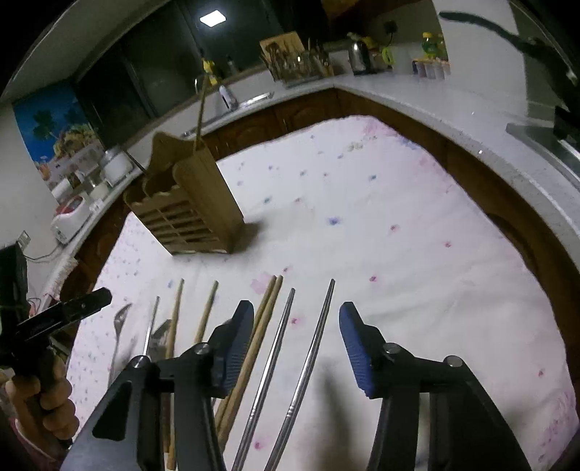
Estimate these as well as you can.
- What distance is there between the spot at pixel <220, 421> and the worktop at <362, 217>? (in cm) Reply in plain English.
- The actual distance between the spot at pixel <220, 421> and the worktop at <362, 217> is close to 25.4 centimeters.
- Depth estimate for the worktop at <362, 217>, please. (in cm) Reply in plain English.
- The camera is separated from the worktop at <362, 217> by 24.4 centimeters.
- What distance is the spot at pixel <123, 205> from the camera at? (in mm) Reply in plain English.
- From where the picture was taken, the spot at pixel <123, 205> is about 1060 millimeters away.
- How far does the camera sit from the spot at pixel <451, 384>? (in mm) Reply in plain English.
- The spot at pixel <451, 384> is at a depth of 53 millimeters.
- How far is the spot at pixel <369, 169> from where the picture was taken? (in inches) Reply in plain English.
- The spot at pixel <369, 169> has a depth from the camera of 11.9 inches.
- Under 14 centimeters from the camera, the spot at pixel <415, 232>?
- no
